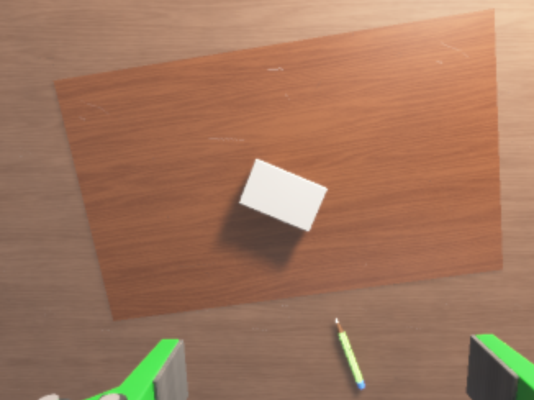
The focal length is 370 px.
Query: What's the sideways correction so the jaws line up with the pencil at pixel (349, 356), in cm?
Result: right by 5.1 centimetres
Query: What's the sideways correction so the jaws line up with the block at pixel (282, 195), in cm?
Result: left by 2.1 centimetres
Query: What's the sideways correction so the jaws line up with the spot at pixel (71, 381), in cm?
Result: left by 26.3 centimetres
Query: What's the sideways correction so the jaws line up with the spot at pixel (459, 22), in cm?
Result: right by 14.2 centimetres
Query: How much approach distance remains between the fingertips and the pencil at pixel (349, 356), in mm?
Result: approx. 258 millimetres
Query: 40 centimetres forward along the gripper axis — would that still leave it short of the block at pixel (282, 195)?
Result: nope
